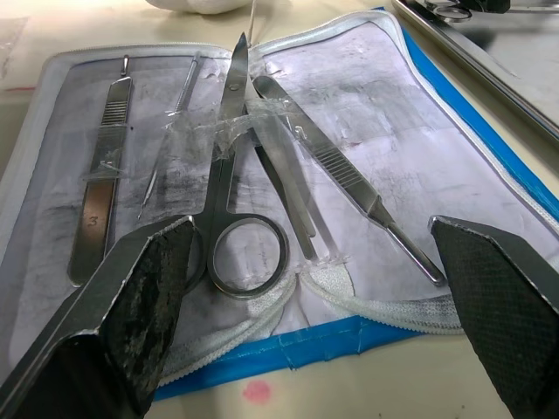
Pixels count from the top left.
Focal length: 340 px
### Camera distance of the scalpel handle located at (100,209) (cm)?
10.9 cm.

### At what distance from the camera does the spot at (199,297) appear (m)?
0.092 m.

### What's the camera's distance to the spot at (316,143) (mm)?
130 mm.

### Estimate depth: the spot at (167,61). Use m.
0.171 m.

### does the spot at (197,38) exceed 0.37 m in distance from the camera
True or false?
False.

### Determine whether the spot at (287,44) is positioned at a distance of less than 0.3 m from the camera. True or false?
True.

